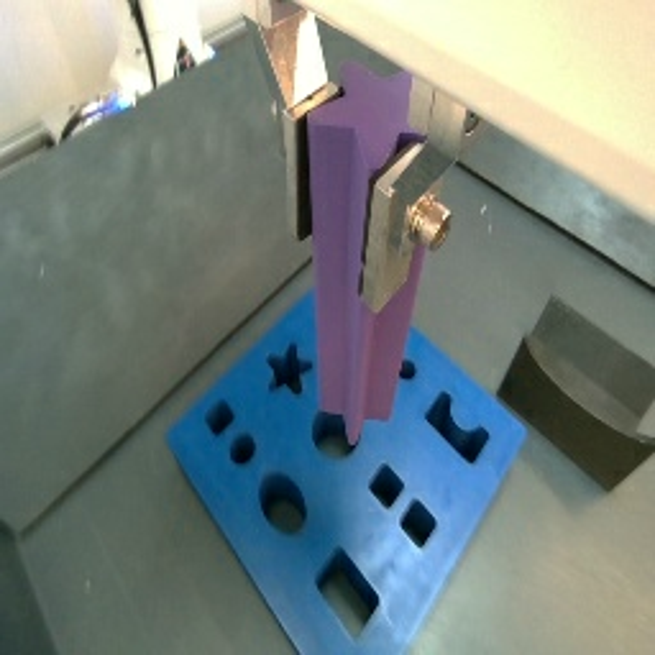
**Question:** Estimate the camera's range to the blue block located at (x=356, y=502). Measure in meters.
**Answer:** 0.320 meters

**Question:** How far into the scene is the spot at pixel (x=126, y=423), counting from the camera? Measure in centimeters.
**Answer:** 39.8 centimeters

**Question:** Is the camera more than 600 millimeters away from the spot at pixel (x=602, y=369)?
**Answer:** nope

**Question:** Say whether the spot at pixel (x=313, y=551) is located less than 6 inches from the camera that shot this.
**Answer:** nope

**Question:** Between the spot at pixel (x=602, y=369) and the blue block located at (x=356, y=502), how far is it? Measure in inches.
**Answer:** 11.4 inches

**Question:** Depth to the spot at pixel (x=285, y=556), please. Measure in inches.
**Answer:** 11.9 inches

